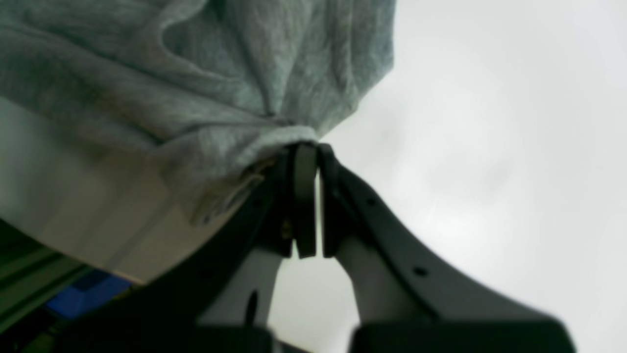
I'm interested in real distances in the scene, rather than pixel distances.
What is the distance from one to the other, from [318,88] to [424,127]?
0.082m

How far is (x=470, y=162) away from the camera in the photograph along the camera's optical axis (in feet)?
0.583

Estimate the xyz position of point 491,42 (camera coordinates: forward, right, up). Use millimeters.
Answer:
(170, 113, 86)

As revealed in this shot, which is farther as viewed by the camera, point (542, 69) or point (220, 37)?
point (542, 69)

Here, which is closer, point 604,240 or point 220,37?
point 220,37

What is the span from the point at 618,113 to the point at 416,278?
0.235 meters

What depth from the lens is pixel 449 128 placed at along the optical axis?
0.173 meters

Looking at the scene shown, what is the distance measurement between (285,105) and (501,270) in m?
0.189

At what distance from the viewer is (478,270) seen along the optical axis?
187mm

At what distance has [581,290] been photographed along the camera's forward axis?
7.88 inches

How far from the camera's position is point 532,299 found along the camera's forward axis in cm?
19.7

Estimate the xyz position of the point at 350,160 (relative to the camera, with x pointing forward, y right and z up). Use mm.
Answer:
(167, 23, 10)

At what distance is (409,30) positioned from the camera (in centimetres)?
16.3

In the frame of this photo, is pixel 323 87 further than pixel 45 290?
No

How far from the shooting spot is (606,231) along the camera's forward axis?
193mm

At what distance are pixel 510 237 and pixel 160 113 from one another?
0.745ft

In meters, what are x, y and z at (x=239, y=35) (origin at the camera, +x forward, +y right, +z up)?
(0.127, -0.035, 0.067)

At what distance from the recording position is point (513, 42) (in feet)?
0.562

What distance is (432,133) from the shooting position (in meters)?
0.172

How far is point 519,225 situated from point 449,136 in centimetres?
8.4
